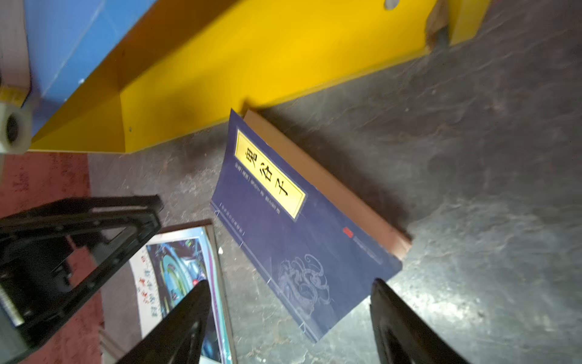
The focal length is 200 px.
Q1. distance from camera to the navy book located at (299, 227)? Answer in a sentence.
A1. That's 17.8 cm.

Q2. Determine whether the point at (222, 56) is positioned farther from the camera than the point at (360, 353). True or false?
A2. true

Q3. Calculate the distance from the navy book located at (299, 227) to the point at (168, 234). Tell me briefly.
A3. ~24.3 cm

